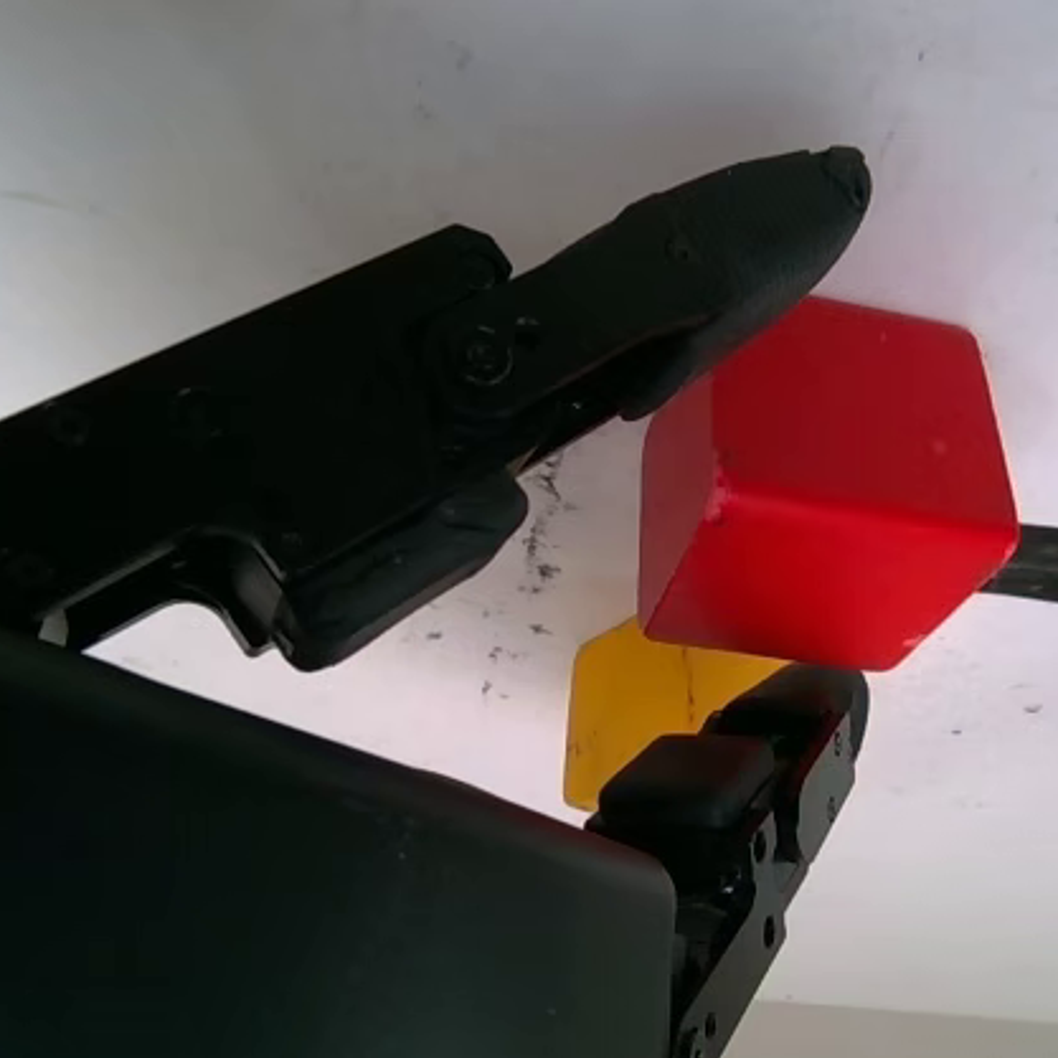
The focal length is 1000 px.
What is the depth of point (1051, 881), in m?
0.461
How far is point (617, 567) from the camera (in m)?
0.249
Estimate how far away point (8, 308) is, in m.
0.184
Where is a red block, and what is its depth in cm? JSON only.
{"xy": [825, 483], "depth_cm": 14.5}
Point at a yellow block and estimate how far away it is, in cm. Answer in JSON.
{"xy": [640, 691], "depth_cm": 25.0}
